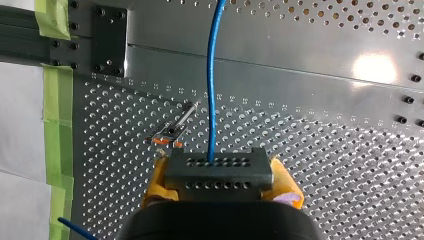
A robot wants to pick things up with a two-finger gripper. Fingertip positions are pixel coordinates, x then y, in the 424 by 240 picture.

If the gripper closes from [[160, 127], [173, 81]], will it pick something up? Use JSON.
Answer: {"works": false, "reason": "finger_hits_object"}

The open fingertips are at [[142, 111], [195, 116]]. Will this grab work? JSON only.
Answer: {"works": false, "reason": "misses"}

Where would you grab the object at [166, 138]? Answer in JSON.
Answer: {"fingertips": [[168, 119], [169, 145]]}

